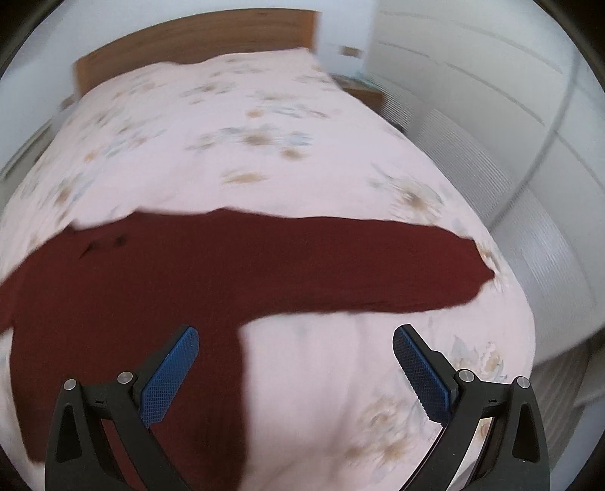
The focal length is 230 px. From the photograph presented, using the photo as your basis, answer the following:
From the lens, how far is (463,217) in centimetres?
42.3

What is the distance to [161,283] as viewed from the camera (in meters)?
0.268

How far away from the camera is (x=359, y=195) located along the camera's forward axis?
0.404m

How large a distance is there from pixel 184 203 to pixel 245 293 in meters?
0.212

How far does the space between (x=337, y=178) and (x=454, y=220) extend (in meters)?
0.265

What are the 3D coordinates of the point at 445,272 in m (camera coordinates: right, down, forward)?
(0.237, 0.023, 0.323)

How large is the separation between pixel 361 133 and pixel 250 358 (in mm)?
621

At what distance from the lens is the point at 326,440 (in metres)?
0.196

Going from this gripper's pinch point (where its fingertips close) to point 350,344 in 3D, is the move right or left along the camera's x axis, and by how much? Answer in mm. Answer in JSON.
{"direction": "right", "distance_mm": 60}

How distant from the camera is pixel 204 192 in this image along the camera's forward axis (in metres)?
0.382

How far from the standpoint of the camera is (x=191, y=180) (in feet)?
1.314

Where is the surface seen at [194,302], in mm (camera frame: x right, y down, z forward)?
(-126, 53, 259)

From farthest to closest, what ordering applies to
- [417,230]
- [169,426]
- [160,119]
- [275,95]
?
[275,95] > [160,119] > [417,230] > [169,426]

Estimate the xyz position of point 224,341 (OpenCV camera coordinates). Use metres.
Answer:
(-0.083, 0.092, 0.239)

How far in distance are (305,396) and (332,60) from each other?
2069 millimetres

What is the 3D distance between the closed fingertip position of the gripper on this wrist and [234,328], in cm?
14.6

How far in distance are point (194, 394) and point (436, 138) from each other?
1550mm

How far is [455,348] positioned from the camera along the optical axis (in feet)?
0.847

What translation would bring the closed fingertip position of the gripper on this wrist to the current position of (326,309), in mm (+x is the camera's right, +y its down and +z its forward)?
(33, 25, 151)

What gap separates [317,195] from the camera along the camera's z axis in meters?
0.392

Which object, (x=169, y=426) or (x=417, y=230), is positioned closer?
(x=169, y=426)

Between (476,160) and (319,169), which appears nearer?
(319,169)

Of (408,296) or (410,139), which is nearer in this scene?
(408,296)

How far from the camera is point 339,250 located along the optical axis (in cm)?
32.3

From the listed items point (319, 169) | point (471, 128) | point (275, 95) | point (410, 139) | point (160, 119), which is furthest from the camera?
point (410, 139)

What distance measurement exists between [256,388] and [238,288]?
12.0 centimetres

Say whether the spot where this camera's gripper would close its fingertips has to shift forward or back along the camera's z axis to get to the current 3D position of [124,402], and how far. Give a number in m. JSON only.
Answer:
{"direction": "back", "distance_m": 0.082}
